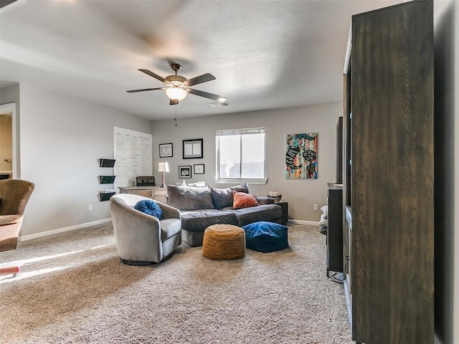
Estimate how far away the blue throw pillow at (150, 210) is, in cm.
321.4
